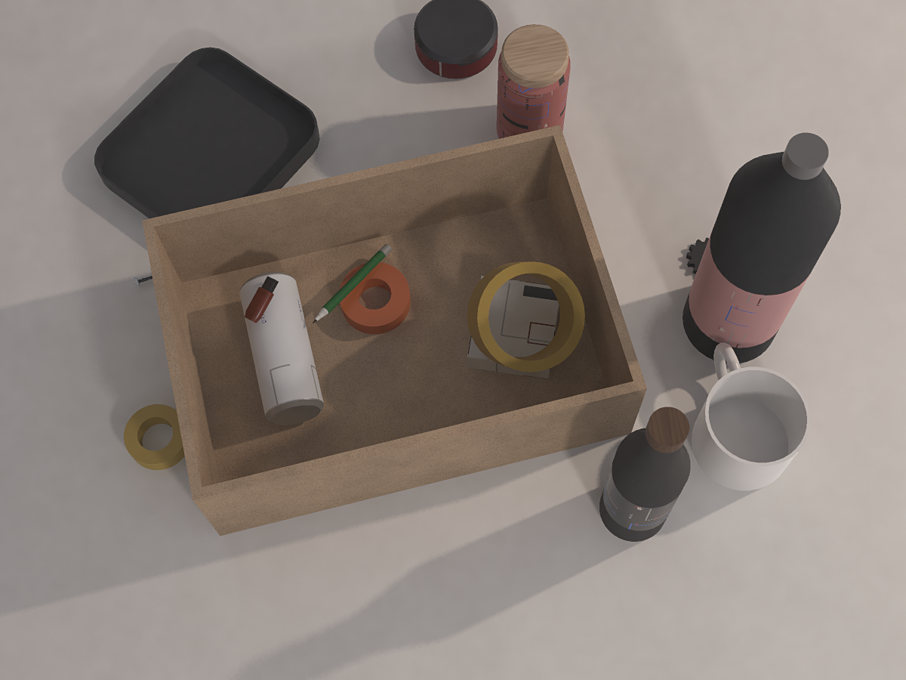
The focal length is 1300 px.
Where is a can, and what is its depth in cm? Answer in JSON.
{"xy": [282, 353], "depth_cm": 115.6}
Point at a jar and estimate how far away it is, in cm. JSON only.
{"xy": [532, 81], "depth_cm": 116.8}
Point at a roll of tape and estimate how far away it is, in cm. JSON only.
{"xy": [565, 326], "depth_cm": 115.2}
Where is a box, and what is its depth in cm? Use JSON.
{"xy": [519, 325], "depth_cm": 119.1}
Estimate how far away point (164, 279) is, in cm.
112.0
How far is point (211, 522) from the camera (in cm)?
110.8
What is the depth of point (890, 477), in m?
1.162
